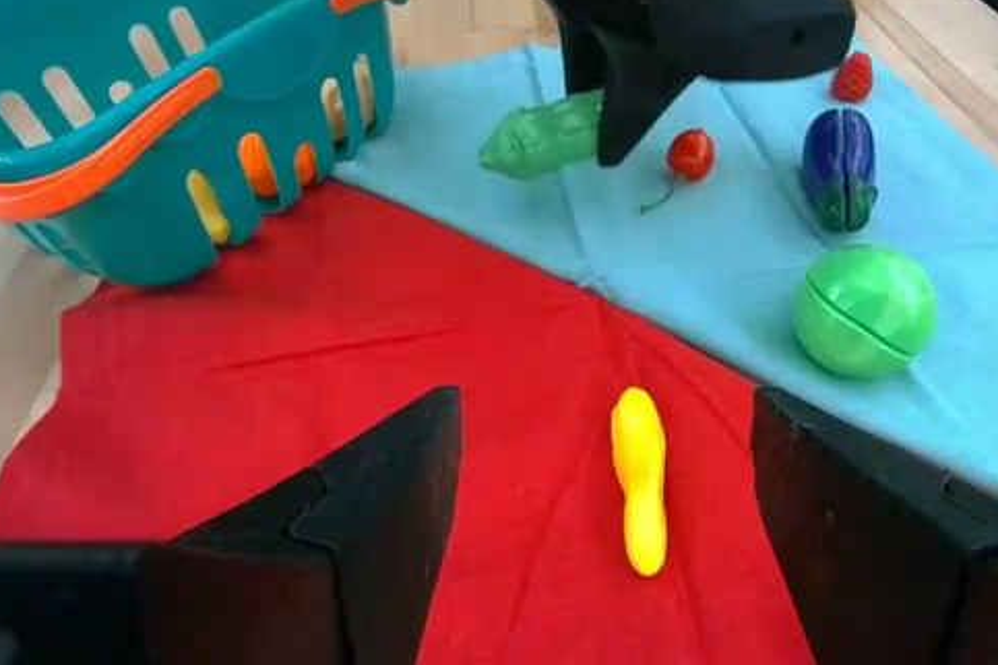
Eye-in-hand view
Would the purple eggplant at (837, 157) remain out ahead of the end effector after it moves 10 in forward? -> No.
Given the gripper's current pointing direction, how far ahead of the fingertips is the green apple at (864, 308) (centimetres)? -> 12.2 cm.
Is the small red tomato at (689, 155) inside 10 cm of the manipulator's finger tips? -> No.
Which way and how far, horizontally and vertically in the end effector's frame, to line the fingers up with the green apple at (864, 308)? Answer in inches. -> Right by 3.9 in, down by 1.1 in.
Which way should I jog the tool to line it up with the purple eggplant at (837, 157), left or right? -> Right.
